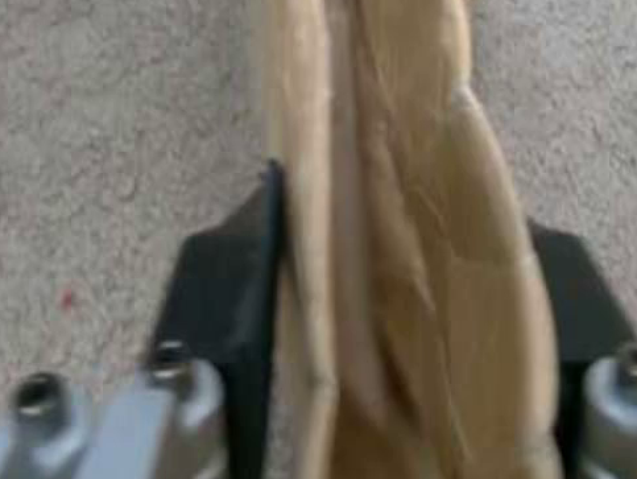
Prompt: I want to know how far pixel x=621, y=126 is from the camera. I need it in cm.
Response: 22.1cm

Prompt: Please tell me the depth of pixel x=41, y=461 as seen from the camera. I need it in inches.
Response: 2.9in

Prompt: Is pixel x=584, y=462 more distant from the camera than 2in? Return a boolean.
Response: true

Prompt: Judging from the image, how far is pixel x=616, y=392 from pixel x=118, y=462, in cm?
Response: 6.0cm

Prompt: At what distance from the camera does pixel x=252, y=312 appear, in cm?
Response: 9.1cm

